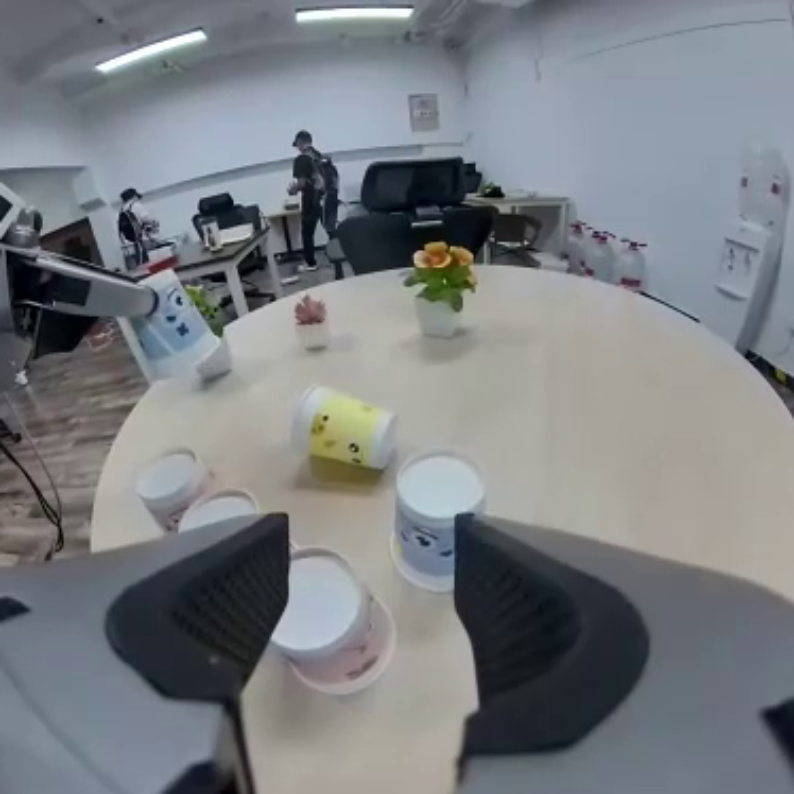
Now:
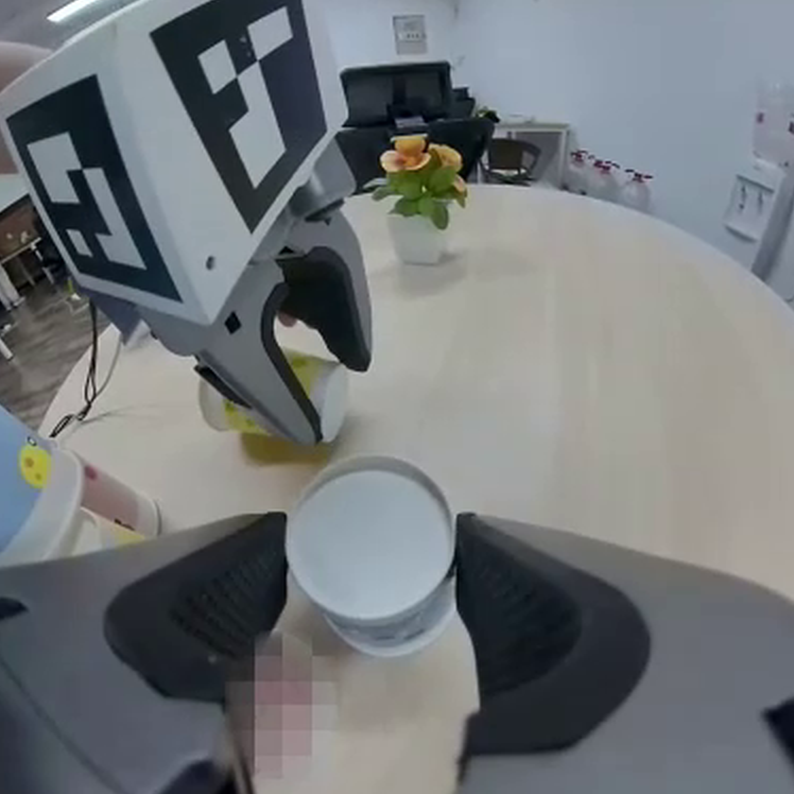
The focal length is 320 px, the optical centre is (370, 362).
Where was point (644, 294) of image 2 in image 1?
[616, 360]
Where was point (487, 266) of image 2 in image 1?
[492, 340]
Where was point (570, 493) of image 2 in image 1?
[551, 499]
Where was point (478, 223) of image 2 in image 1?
[487, 303]
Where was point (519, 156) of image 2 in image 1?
[522, 229]
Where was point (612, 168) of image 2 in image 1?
[609, 238]
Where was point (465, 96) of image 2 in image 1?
[473, 171]
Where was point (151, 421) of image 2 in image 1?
[228, 449]
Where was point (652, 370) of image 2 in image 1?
[617, 417]
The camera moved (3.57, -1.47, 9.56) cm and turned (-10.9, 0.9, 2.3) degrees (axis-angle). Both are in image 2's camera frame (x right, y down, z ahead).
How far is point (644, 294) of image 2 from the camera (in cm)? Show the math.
In image 1: (616, 360)
Lens distortion: too large to triangulate
Estimated depth: about 28.8 cm
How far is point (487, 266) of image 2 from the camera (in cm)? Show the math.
In image 1: (492, 340)
Lens distortion: small
With the camera's turn undone = (492, 340) rotated by (10.9, -0.9, -2.3) degrees = (488, 273)
Shift in y = 273 - 266 = 7 px, too small to triangulate
Estimated depth: about 37.1 cm
